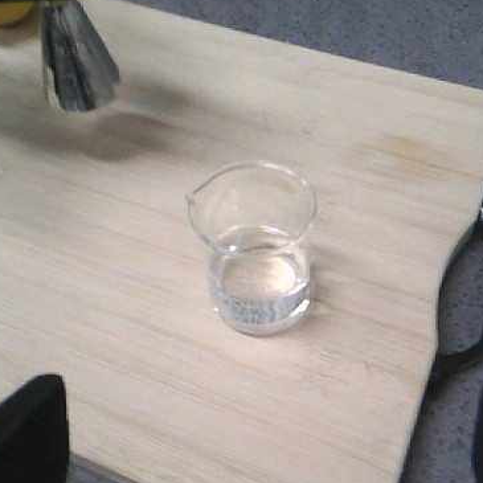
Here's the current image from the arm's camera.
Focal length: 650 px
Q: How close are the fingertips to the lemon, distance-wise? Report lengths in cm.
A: 38.5 centimetres
